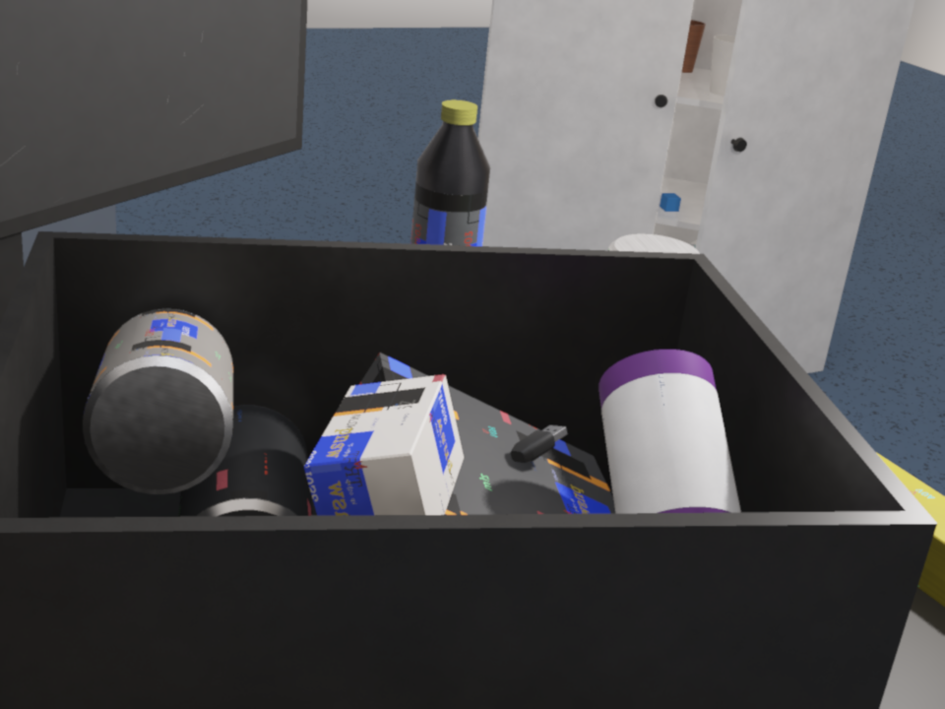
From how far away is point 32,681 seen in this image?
0.479 meters

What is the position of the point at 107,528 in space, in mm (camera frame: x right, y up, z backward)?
(-134, -64, -456)

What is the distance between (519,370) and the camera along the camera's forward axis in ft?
2.581

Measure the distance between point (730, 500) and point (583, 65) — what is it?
6.948 ft

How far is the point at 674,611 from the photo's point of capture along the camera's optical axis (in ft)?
1.690

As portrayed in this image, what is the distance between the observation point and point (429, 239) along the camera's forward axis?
3.507 feet

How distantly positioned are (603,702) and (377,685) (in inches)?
3.91

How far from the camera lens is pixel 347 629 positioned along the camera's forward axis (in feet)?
1.615

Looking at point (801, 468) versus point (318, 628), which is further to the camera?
point (801, 468)

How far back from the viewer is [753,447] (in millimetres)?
678

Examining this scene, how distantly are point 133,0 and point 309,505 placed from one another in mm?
381

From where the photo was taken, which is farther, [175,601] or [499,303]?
[499,303]

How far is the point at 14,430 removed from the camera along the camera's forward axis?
23.05 inches

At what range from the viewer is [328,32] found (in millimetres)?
5364

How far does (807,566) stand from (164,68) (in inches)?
23.21

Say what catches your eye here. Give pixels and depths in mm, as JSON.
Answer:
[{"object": "bottle", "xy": [452, 182], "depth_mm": 1042}, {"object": "plug", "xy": [536, 443], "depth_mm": 674}]

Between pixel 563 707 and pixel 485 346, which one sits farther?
pixel 485 346

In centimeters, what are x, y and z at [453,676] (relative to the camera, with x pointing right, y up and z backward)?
(-0.8, -13.3, -51.2)
